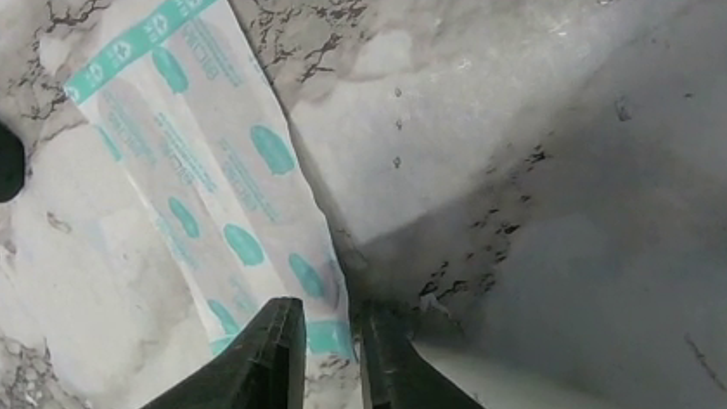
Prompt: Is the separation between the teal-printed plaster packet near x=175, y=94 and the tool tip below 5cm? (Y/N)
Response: N.

